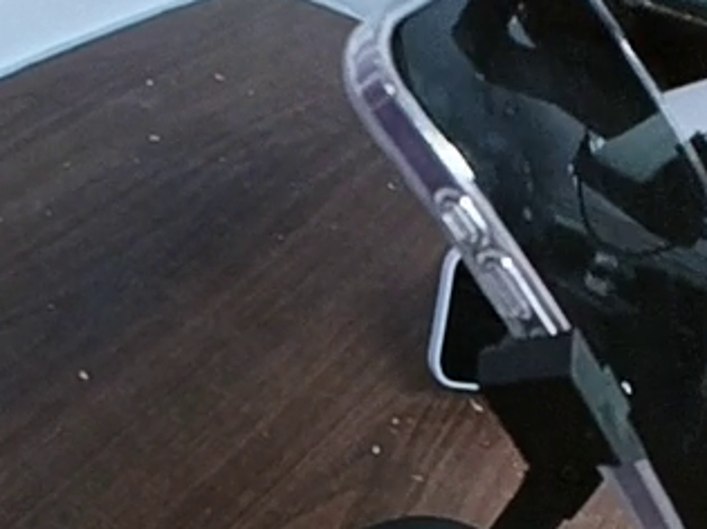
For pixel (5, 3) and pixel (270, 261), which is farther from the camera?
pixel (5, 3)
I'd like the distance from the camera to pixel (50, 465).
about 31.6 centimetres
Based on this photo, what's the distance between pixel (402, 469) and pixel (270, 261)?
about 15.8 centimetres
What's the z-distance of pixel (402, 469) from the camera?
about 35.6 centimetres
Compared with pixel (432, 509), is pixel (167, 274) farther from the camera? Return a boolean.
true
